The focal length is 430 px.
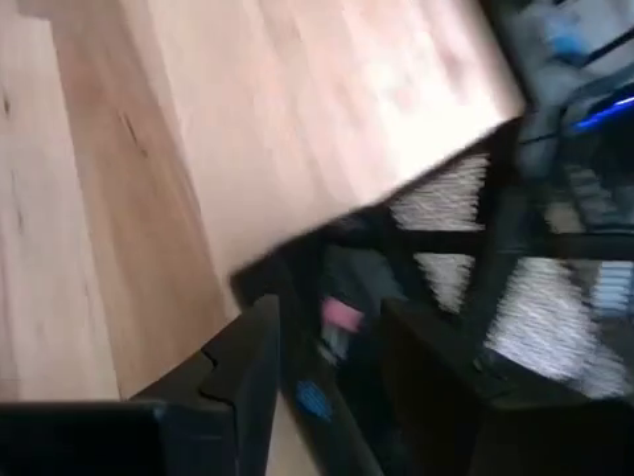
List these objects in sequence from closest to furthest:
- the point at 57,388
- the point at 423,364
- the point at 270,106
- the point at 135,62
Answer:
1. the point at 423,364
2. the point at 57,388
3. the point at 135,62
4. the point at 270,106

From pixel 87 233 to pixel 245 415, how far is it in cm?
11.3

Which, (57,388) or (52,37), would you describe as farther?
(52,37)

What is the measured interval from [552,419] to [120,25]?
0.682ft

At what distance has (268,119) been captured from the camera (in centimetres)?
21.4

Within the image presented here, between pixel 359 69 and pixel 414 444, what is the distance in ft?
0.786

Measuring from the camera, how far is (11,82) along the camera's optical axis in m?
0.147

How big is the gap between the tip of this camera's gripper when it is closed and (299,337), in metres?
0.053

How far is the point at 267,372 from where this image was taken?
8.0cm

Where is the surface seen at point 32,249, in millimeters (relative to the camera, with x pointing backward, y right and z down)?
(-134, -93, 4)

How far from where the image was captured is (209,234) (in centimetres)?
17.3

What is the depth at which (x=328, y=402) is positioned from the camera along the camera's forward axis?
0.517 feet

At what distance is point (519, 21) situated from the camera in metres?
0.409

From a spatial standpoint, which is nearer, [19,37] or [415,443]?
[415,443]

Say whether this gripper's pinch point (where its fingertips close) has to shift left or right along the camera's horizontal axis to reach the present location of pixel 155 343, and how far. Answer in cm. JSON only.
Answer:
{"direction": "left", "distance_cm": 6.2}

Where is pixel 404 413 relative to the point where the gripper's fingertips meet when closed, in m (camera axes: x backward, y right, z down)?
(0.022, 0.013, 0.017)

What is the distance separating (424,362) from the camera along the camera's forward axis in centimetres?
7.7

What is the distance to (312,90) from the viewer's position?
0.239 meters

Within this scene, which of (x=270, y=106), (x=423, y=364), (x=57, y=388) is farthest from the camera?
(x=270, y=106)

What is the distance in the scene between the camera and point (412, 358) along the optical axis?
8.2cm

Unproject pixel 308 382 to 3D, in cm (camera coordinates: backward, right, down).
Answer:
(-15.9, -0.3, 5.4)

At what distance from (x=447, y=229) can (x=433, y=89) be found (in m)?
0.193

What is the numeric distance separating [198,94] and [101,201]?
0.072 m

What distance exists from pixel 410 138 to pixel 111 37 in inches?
7.04

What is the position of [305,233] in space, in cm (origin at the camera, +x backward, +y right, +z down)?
(-20.1, -0.6, -0.2)

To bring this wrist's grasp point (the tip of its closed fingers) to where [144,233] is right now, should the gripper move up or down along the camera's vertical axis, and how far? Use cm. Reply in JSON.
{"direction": "up", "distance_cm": 2.0}

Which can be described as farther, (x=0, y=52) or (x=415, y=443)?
(x=0, y=52)
